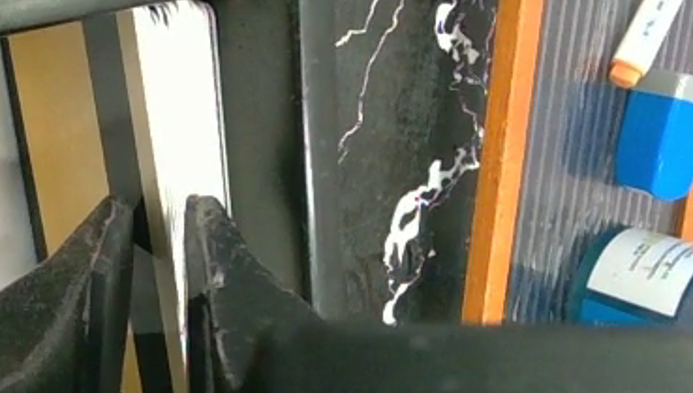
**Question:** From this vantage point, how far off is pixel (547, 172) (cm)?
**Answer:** 33.7

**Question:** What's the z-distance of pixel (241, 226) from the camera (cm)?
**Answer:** 16.3

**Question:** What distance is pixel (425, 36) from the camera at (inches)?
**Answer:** 11.3

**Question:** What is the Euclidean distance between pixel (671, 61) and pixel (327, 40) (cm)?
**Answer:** 28.2

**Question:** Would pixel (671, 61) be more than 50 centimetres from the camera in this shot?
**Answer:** no

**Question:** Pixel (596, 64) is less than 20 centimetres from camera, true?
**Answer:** no

